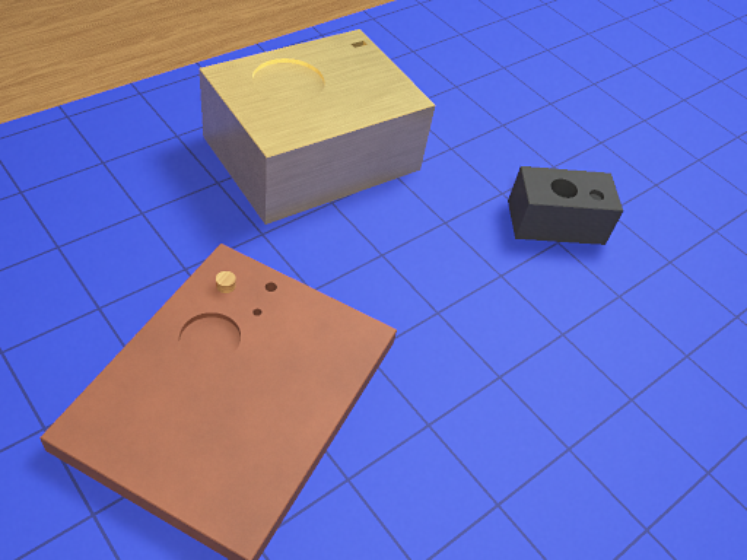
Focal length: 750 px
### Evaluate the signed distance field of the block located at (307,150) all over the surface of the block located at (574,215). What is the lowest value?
67 millimetres.

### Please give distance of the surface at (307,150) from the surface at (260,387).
154 millimetres.

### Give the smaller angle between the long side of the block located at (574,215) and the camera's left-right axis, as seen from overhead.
1°.

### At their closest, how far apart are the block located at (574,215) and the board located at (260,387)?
128 millimetres.

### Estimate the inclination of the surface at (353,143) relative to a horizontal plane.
90°.

